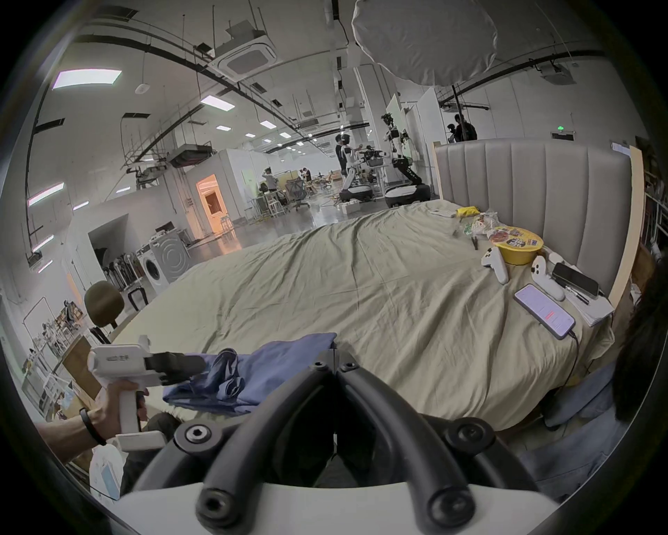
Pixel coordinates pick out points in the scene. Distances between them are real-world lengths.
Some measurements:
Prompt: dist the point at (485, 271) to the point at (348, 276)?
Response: 0.40 meters

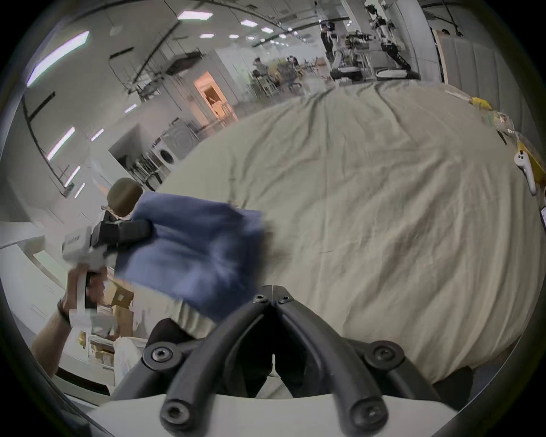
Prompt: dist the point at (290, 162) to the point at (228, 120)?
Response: 5.72 meters

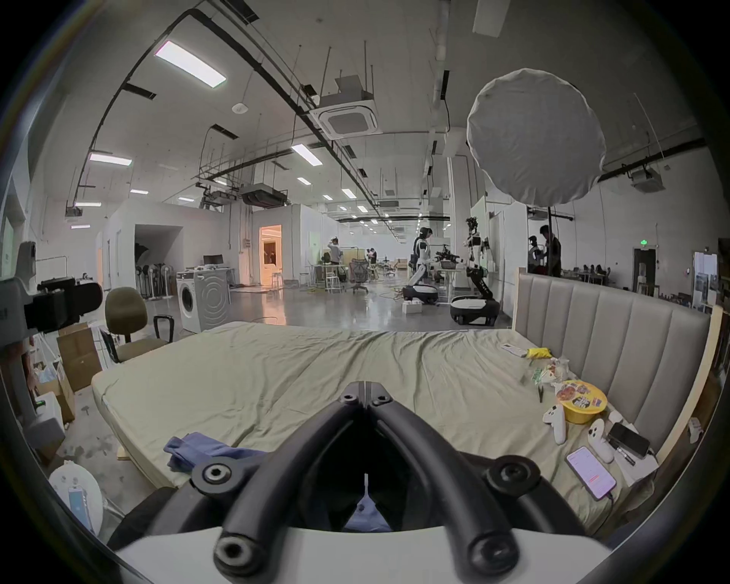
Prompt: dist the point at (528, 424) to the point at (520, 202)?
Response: 1.25 meters

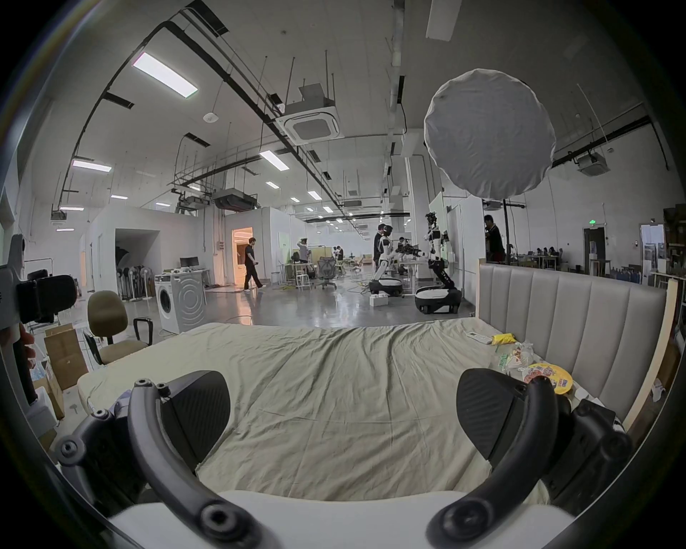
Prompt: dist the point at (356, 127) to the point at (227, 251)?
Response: 6.72 meters

